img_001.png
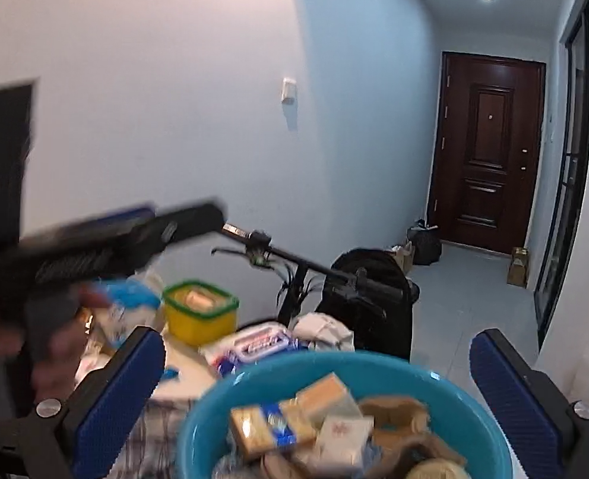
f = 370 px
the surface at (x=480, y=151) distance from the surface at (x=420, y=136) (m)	0.90
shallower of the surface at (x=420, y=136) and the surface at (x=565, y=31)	surface at (x=565, y=31)
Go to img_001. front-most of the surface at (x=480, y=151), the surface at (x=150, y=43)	surface at (x=150, y=43)
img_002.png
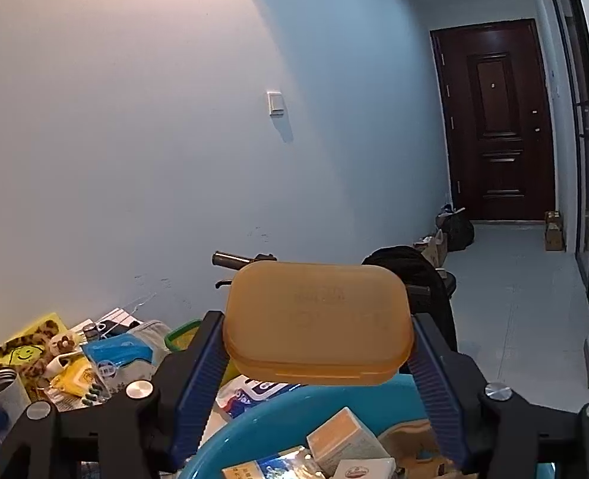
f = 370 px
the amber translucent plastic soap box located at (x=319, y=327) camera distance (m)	0.11
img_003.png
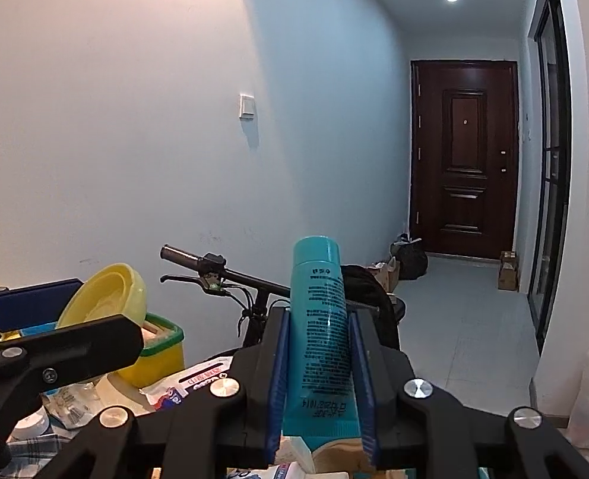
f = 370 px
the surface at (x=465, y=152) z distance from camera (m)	3.47
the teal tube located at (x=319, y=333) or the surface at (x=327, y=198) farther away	surface at (x=327, y=198)
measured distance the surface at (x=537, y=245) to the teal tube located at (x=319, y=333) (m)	2.99
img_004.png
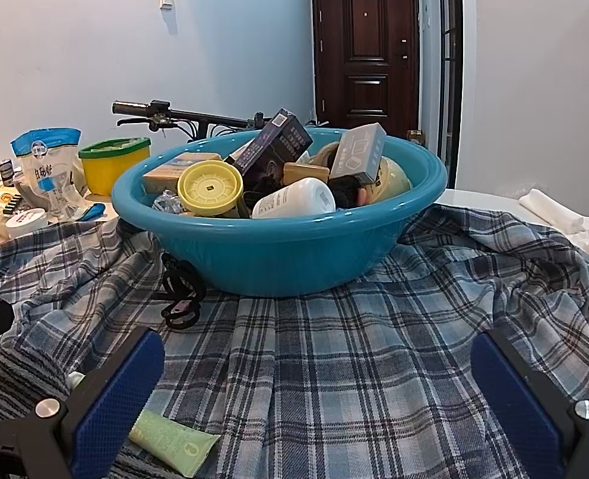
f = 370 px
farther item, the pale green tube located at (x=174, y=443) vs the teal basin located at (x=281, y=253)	teal basin
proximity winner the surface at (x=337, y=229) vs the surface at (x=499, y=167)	surface at (x=337, y=229)
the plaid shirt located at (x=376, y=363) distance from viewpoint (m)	0.25
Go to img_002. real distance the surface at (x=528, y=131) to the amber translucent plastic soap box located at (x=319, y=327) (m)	3.96
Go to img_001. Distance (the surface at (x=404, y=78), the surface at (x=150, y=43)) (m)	2.24
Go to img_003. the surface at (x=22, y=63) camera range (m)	0.58
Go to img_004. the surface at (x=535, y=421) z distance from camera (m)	0.06
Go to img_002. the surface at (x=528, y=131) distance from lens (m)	3.08
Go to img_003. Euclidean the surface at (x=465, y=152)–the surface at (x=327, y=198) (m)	2.26
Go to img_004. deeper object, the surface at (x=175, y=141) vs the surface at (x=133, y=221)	surface at (x=175, y=141)
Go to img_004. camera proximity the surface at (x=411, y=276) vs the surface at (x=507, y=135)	surface at (x=411, y=276)
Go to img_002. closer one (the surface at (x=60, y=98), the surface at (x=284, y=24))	surface at (x=60, y=98)
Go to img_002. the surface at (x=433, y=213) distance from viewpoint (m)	3.23
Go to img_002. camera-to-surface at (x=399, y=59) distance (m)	2.48
